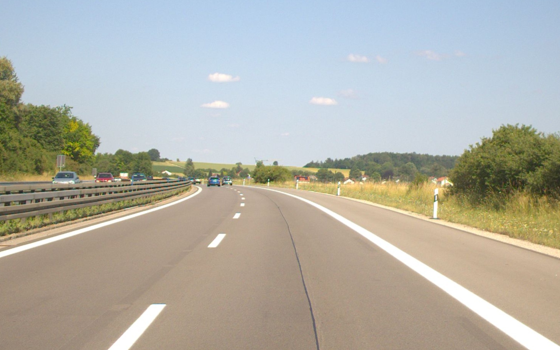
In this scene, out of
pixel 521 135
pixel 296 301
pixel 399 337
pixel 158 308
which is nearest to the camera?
pixel 399 337

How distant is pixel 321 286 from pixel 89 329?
5.57 metres

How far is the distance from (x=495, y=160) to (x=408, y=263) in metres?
31.4

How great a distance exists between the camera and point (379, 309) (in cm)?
1468

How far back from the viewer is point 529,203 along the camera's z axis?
151 feet

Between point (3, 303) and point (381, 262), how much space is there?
8932mm

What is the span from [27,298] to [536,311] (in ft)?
19.5

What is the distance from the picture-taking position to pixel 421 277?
19.3 metres

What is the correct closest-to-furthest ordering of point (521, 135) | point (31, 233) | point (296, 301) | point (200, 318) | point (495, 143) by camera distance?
point (200, 318) < point (296, 301) < point (31, 233) < point (521, 135) < point (495, 143)

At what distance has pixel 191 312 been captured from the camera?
46.4 feet

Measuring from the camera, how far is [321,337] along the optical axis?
479 inches

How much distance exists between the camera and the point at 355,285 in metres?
17.8

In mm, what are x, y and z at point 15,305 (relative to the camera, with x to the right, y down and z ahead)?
(-2958, 1446, 14723)

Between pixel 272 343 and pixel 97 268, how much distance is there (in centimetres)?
893

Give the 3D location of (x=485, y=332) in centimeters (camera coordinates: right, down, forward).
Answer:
(200, 152, 1273)

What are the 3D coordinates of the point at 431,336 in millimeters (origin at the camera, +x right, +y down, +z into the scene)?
(1422, 1507, 12342)

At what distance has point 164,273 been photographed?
769 inches

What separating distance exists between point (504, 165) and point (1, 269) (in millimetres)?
35067

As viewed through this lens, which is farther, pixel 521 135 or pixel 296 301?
pixel 521 135

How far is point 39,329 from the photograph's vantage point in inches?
496

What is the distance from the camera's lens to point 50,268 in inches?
782

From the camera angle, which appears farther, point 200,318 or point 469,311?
point 469,311

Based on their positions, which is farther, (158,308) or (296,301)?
(296,301)
